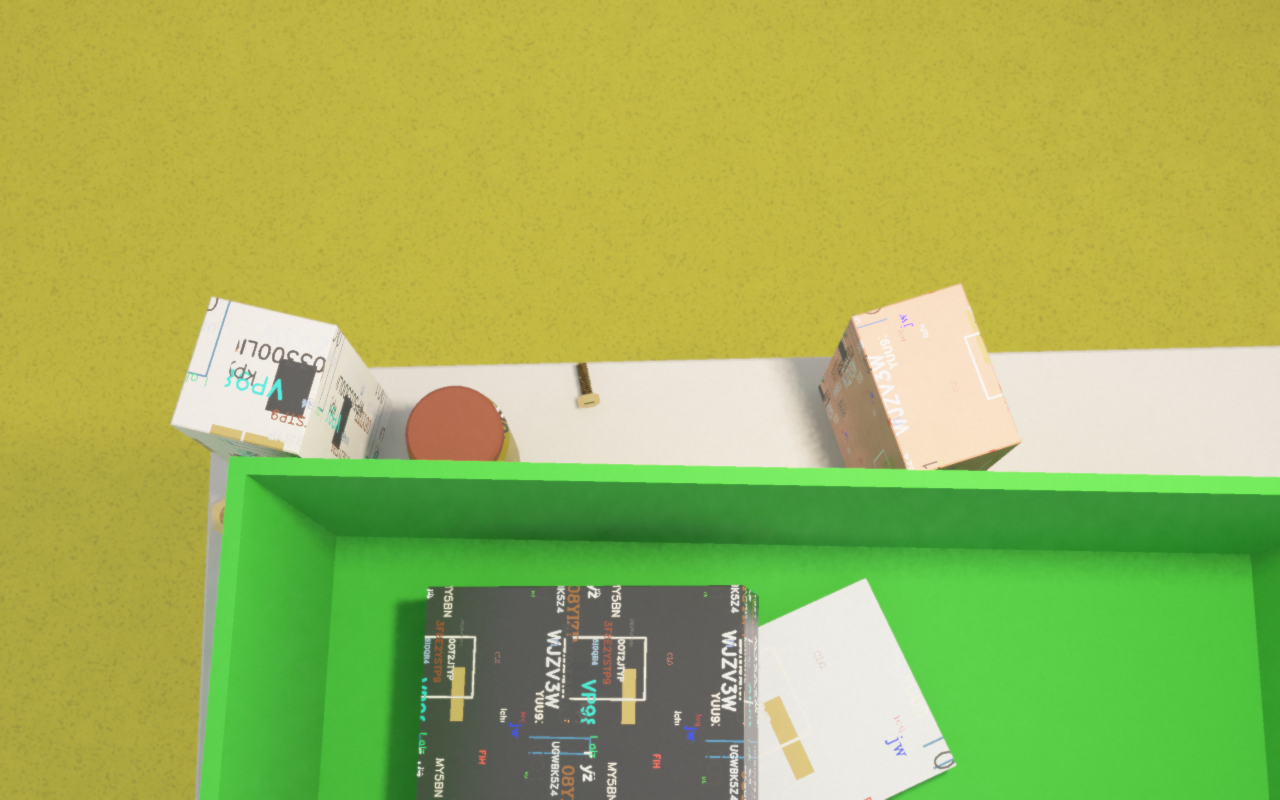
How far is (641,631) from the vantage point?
32.95 inches

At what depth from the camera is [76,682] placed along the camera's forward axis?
72.82 inches

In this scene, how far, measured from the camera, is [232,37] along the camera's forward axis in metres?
2.056

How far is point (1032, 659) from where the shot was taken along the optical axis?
0.913 metres

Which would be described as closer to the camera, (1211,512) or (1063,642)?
(1211,512)

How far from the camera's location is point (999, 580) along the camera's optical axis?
3.033 ft

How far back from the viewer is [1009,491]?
0.724 m

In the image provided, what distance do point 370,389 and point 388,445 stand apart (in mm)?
73

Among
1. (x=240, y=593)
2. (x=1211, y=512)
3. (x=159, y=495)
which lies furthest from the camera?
(x=159, y=495)

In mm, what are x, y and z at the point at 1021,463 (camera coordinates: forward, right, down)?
(945, 247, 41)

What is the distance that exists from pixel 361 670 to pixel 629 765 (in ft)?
0.642

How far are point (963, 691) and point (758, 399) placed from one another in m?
0.225

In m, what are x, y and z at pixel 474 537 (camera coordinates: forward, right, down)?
(0.926, -0.105, 0.087)

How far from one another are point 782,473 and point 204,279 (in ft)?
4.689

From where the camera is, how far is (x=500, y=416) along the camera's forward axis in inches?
34.17

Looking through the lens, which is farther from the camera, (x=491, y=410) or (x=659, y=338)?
(x=659, y=338)

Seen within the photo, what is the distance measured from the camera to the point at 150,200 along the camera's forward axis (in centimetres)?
200.0
